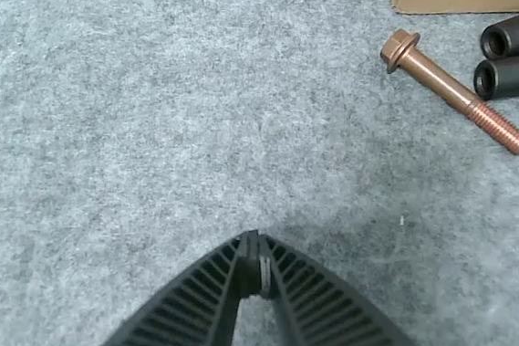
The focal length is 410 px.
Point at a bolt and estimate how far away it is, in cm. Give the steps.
Pixel: (454, 92)
Opposite edges: (389, 39), (502, 145)
Size in pixels = sqrt((502 - 389)**2 + (145 - 39)**2) = 155 px
Physical size ~ 6.7 cm
Distance = focal length * physical size / size in pixels = 410 * 6.7 / 155 = 17.7 cm
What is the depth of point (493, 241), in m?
0.162
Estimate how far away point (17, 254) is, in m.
0.160
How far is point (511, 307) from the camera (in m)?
0.152
